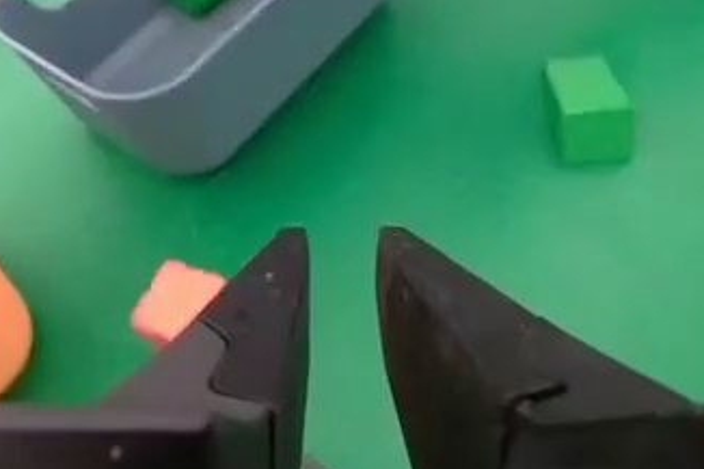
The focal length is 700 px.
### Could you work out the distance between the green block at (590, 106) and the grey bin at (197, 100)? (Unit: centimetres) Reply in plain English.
approx 17.4 cm

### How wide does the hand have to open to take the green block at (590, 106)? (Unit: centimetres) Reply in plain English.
Somewhere near 3.2 cm.

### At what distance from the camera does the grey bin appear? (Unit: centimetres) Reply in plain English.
Somewhere near 30.9 cm.

